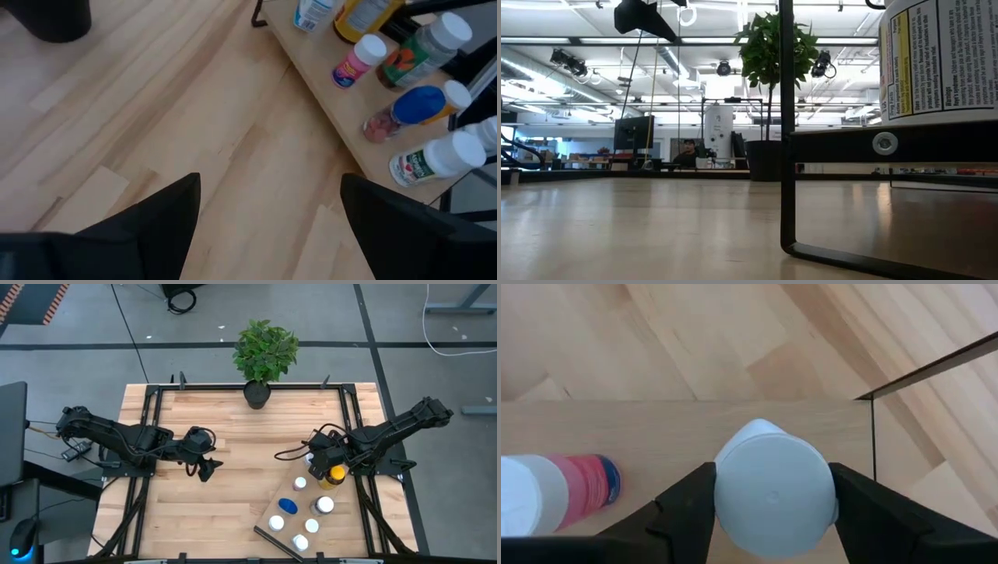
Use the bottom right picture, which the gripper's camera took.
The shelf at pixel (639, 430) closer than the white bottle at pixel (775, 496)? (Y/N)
N
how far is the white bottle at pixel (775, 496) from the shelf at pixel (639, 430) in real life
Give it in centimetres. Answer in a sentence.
The direct distance between the shelf at pixel (639, 430) and the white bottle at pixel (775, 496) works out to 12.7 cm.
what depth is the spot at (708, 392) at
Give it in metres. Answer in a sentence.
From the lens, the spot at (708, 392) is about 0.243 m away.
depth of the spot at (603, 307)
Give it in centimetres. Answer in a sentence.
The spot at (603, 307) sits 25.1 cm from the camera.
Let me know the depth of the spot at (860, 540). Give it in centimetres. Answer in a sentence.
In camera coordinates, the spot at (860, 540) has a depth of 8.2 cm.
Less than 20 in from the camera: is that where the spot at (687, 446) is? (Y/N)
Y
